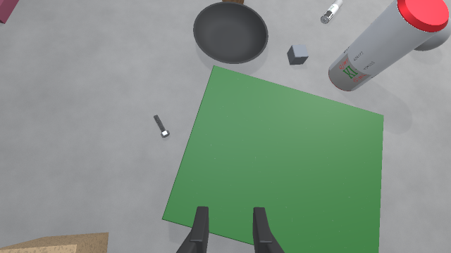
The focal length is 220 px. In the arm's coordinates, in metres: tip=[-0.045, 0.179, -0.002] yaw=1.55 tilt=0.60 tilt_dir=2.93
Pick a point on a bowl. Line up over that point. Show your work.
Bowl: pixel (230, 32)
Going straight down, the gripper lands at: (221, 212)
Gap right in the image: about 0.015 m
Gap up in the image: about 0.256 m
Image right, in the arm's axes = (cos(yaw), sin(yaw)) = (cos(1.55), sin(1.55)) = (0.021, 1.000)
Image up, in the arm's axes = (-sin(yaw), cos(yaw)) = (-1.000, 0.021)
Move = gap right * image right + gap up * image up = 0.015 * (0.021, 1.000) + 0.256 * (-1.000, 0.021) = (-0.256, 0.020) m
New position = tip + move = (-0.045, 0.179) + (-0.256, 0.020) = (-0.301, 0.199) m
Length of the move = sqrt((-0.256)^2 + 0.020^2) = 0.257 m
Lined up to begin with (within 0.02 m)? 0.257 >= 0.02, so no
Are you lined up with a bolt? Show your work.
Bolt: pixel (161, 127)
Going straight down, the gripper lands at: (221, 212)
Gap right in the image: about -0.074 m
Gap up in the image: about 0.098 m
Image right, in the arm's axes = (cos(yaw), sin(yaw)) = (cos(1.55), sin(1.55)) = (0.021, 1.000)
Image up, in the arm's axes = (-sin(yaw), cos(yaw)) = (-1.000, 0.021)
Move = gap right * image right + gap up * image up = -0.074 * (0.021, 1.000) + 0.098 * (-1.000, 0.021) = (-0.100, -0.072) m
New position = tip + move = (-0.045, 0.179) + (-0.100, -0.072) = (-0.145, 0.107) m
Length of the move = sqrt((-0.100)^2 + (-0.072)^2) = 0.123 m
Lined up (within 0.02 m)? 0.123 >= 0.02, so no
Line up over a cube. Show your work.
Cube: pixel (297, 54)
Going straight down, the gripper lands at: (221, 212)
Gap right in the image: about 0.110 m
Gap up in the image: about 0.212 m
Image right, in the arm's axes = (cos(yaw), sin(yaw)) = (cos(1.55), sin(1.55)) = (0.021, 1.000)
Image up, in the arm's axes = (-sin(yaw), cos(yaw)) = (-1.000, 0.021)
Move = gap right * image right + gap up * image up = 0.110 * (0.021, 1.000) + 0.212 * (-1.000, 0.021) = (-0.210, 0.114) m
New position = tip + move = (-0.045, 0.179) + (-0.210, 0.114) = (-0.255, 0.293) m
Length of the move = sqrt((-0.210)^2 + 0.114^2) = 0.239 m
Lined up to begin with (within 0.02 m)? 0.239 >= 0.02, so no
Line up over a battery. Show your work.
Battery: pixel (331, 11)
Going straight down, the gripper lands at: (221, 212)
Gap right in the image: about 0.179 m
Gap up in the image: about 0.305 m
Image right, in the arm's axes = (cos(yaw), sin(yaw)) = (cos(1.55), sin(1.55)) = (0.021, 1.000)
Image up, in the arm's axes = (-sin(yaw), cos(yaw)) = (-1.000, 0.021)
Move = gap right * image right + gap up * image up = 0.179 * (0.021, 1.000) + 0.305 * (-1.000, 0.021) = (-0.301, 0.185) m
New position = tip + move = (-0.045, 0.179) + (-0.301, 0.185) = (-0.346, 0.364) m
Length of the move = sqrt((-0.301)^2 + 0.185^2) = 0.353 m
Lined up to begin with (within 0.02 m)? 0.353 >= 0.02, so no
